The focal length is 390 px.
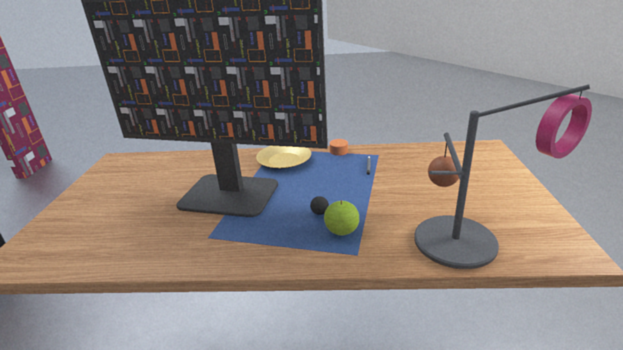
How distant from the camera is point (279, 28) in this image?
2.490 ft

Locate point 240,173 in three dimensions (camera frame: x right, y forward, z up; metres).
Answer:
(-0.178, 0.986, 0.003)

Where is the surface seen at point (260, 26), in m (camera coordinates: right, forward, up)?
(-0.099, 0.767, 0.288)

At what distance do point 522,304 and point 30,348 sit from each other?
1.769 m

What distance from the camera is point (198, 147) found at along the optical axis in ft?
9.292

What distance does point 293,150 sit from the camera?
118.9cm

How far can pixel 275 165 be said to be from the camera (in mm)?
1118

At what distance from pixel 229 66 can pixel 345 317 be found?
3.315 feet

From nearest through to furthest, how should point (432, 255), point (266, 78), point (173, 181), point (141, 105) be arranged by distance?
point (432, 255) → point (266, 78) → point (141, 105) → point (173, 181)

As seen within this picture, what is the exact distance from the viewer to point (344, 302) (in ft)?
4.918

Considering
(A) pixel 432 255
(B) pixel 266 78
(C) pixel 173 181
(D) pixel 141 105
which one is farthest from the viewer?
(C) pixel 173 181

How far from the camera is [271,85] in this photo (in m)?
0.820

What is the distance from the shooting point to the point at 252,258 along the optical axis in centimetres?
78.3

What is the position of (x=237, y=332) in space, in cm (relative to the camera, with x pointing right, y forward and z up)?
(-26.3, 140.3, -56.3)

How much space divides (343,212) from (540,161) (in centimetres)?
206.4

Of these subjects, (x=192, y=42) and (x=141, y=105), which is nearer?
(x=192, y=42)

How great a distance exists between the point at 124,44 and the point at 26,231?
0.486 metres

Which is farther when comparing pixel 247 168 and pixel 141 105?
pixel 247 168

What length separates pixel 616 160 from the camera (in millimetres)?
2340

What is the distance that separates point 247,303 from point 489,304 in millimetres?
904

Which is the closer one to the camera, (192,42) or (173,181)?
(192,42)

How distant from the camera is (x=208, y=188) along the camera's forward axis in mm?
1014

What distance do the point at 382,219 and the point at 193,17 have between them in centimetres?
57.8
